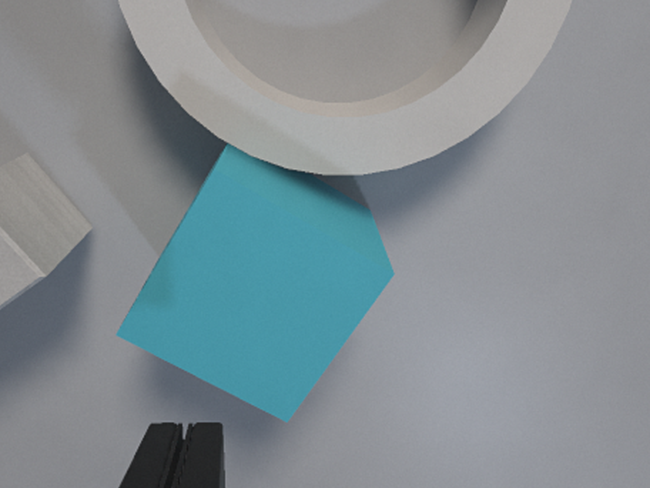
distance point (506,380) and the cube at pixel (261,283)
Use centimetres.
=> Approximately 10.4 cm.
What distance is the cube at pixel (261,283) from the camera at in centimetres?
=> Approximately 13.2 cm.
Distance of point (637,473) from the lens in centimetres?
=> Approximately 21.4 cm.
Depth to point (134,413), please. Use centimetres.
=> Approximately 19.6 cm.
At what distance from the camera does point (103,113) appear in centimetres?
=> Approximately 16.1 cm.
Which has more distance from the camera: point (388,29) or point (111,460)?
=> Point (111,460).
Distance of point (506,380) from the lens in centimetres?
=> Approximately 19.7 cm.
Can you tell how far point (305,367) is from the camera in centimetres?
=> Approximately 14.0 cm.
